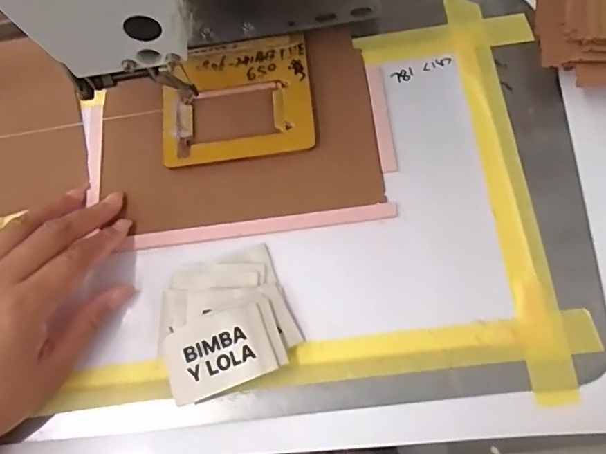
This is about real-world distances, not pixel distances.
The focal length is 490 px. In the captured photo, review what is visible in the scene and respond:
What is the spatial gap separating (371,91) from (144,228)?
18.2 centimetres

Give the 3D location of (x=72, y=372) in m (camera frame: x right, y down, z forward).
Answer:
(-0.138, 0.087, 0.291)

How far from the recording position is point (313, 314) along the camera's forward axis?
0.29 meters

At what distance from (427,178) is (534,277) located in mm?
87

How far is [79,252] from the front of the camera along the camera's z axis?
286 millimetres

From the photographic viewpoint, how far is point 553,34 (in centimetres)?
31.4

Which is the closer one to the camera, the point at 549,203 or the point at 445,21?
the point at 549,203

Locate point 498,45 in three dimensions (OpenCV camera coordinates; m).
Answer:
(0.137, -0.128, 0.341)

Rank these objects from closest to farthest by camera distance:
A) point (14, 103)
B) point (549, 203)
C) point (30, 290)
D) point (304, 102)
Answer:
1. point (30, 290)
2. point (549, 203)
3. point (304, 102)
4. point (14, 103)

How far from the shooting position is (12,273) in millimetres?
265

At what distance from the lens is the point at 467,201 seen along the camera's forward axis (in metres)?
0.31

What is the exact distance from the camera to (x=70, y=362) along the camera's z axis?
0.29m

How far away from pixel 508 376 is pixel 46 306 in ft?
0.85

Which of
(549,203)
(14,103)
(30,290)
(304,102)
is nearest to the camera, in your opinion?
(30,290)

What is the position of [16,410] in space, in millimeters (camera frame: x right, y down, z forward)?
(-161, 103, 273)

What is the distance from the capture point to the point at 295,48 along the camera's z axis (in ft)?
1.15

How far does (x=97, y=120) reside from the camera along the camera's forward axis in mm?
353

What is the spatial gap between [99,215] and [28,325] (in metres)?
0.08

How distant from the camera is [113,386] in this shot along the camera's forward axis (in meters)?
0.29

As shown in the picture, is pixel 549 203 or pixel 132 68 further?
pixel 549 203

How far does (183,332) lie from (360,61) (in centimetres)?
22.2

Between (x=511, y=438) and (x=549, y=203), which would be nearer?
(x=511, y=438)

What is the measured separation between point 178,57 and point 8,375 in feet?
0.63
